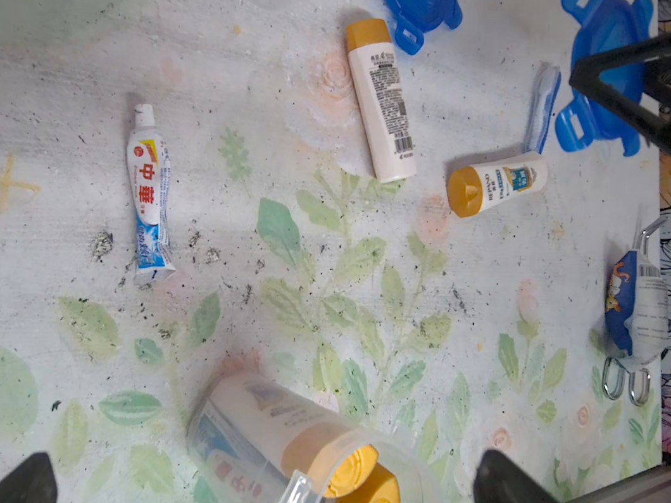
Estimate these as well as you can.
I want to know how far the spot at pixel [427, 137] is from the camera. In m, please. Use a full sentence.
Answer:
The spot at pixel [427, 137] is at a depth of 0.405 meters.
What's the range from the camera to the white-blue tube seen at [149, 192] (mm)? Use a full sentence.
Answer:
Seen from the camera, the white-blue tube seen at [149, 192] lies at a depth of 239 millimeters.
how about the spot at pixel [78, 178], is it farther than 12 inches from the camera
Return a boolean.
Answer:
false
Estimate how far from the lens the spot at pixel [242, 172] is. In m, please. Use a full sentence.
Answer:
The z-distance from the camera to the spot at pixel [242, 172] is 0.293 meters.
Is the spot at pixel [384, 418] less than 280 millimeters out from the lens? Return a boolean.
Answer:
false
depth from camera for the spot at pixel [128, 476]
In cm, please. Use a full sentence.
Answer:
The estimated depth of the spot at pixel [128, 476] from the camera is 24.6 centimeters.
